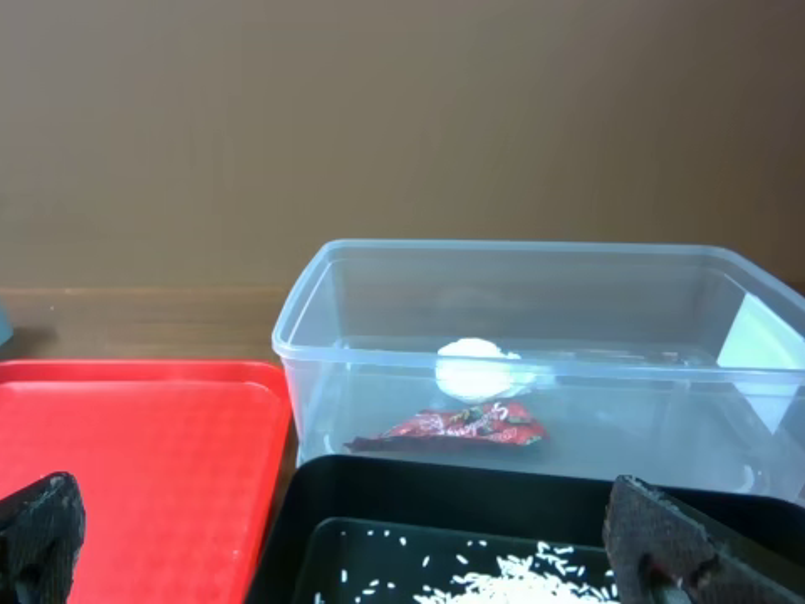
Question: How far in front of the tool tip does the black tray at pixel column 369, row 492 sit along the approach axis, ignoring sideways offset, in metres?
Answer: 0.166m

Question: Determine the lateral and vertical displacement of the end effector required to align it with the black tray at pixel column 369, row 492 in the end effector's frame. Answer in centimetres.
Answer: Right: 1.4cm / down: 15.8cm

